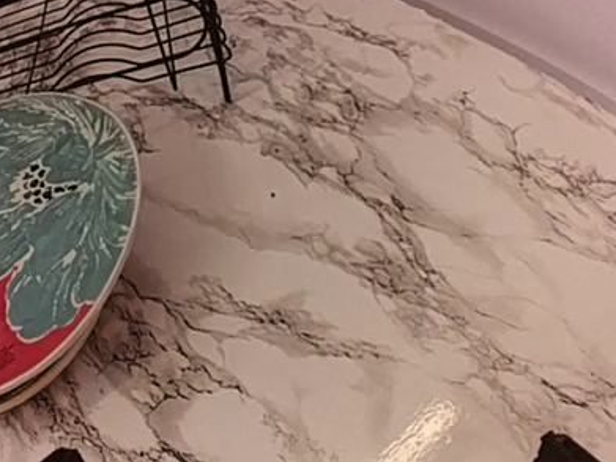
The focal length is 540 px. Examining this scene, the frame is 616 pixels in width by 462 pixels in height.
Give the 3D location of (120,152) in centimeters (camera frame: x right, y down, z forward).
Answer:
(-10.9, -4.5, 30.1)

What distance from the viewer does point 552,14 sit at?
40.4cm

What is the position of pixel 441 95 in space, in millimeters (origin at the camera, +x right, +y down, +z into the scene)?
(104, -104, 404)

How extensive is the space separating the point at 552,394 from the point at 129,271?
0.260 metres

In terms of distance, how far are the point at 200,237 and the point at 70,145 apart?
104 mm

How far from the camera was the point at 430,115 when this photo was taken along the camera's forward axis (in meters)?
0.391

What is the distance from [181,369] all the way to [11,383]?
0.095 metres

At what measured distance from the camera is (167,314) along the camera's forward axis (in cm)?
31.2

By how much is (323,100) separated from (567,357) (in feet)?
0.835

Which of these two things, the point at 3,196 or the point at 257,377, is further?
the point at 3,196

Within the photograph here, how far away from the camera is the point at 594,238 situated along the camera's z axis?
31.7 cm

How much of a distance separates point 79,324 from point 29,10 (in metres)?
0.493

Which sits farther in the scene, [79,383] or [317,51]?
[317,51]

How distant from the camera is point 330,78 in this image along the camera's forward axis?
424 millimetres

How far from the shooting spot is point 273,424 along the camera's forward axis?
0.884 feet

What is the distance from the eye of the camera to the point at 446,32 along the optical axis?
45.3 cm

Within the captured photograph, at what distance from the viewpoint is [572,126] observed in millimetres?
376

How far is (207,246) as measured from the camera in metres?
0.338

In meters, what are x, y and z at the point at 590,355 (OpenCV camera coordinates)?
(0.159, 0.071, 0.274)

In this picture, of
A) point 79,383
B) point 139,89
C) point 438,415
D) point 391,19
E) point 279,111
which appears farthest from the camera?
point 391,19

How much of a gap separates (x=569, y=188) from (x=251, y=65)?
27.2cm

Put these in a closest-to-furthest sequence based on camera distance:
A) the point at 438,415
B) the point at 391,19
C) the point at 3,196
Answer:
the point at 438,415
the point at 3,196
the point at 391,19

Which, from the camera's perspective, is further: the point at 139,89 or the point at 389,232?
the point at 139,89
